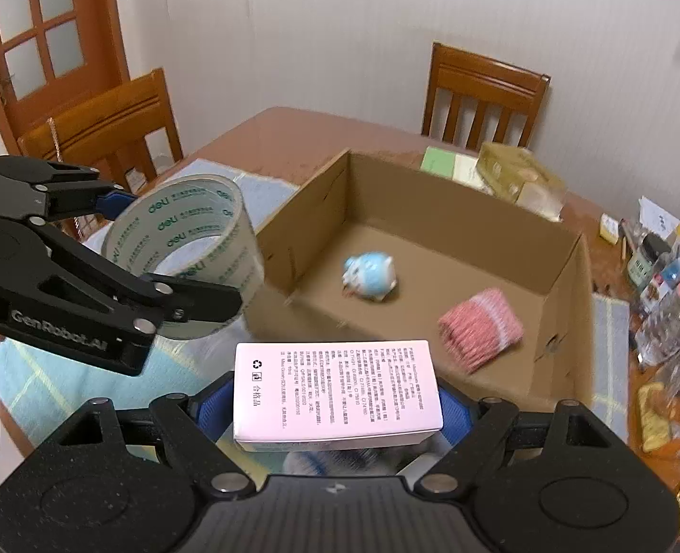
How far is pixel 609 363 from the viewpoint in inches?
12.60

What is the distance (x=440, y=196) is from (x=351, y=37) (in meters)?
1.039

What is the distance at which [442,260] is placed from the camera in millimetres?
420

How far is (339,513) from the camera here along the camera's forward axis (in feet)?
0.154

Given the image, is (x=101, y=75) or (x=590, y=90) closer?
(x=590, y=90)

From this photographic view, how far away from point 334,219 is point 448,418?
0.343 m

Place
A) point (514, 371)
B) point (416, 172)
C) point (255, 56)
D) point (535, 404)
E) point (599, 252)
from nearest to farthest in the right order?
point (535, 404)
point (514, 371)
point (416, 172)
point (599, 252)
point (255, 56)

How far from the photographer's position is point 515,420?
0.079 m

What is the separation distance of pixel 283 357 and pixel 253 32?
153.5 cm

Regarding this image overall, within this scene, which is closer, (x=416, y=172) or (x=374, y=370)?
(x=374, y=370)

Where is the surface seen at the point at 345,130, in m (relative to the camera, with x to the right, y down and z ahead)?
(0.011, -0.294, 0.672)

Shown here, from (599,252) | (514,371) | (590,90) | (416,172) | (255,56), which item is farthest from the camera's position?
(255,56)

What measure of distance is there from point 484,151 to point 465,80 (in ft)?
2.105

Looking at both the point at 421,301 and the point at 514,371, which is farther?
the point at 421,301

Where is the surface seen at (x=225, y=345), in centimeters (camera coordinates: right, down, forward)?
(-11.3, 6.8, 33.2)

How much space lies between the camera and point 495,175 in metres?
0.482

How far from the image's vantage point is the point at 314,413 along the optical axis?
0.105 meters

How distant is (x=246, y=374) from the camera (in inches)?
4.41

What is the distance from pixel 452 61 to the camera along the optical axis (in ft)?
3.056

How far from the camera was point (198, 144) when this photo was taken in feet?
5.852

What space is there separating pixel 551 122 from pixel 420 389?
121.5cm

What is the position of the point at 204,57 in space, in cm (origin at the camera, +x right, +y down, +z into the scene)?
(-64.0, -105.1, 136.2)

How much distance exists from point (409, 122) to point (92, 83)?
68.83 inches
